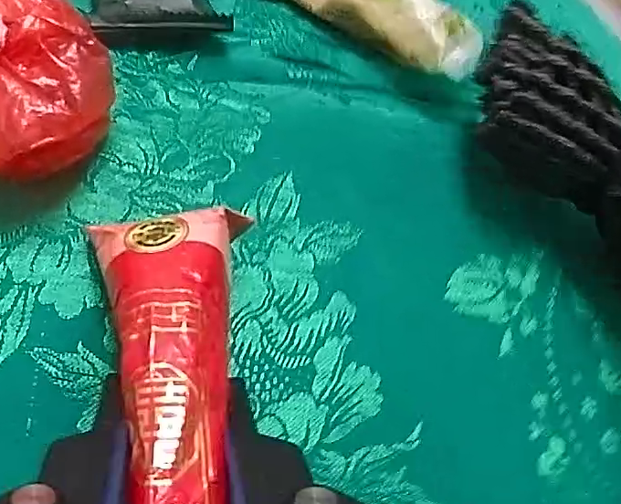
what depth is the spot at pixel (498, 89) at
Reply in plain English.
The spot at pixel (498, 89) appears at a camera distance of 16.8 cm.

Is the camera closer to the spot at pixel (283, 217) than to the spot at pixel (192, 227)?
Nope.

The spot at pixel (124, 226) closer than the spot at pixel (396, 28)?
Yep.

I need to know: is the spot at pixel (249, 253) over 32 cm from the camera?
Nope.

Estimate, in the real 3D scene, the distance from the spot at pixel (249, 253) to the spot at pixel (192, 227). Reply in plain English.
Between the spot at pixel (249, 253) and the spot at pixel (192, 227), the distance is 3.2 cm.

Based on this photo, what's the distance between the spot at pixel (124, 226) and the spot at pixel (283, 217)? Reply in plain English.
The real-world distance between the spot at pixel (124, 226) and the spot at pixel (283, 217) is approximately 5.2 cm.

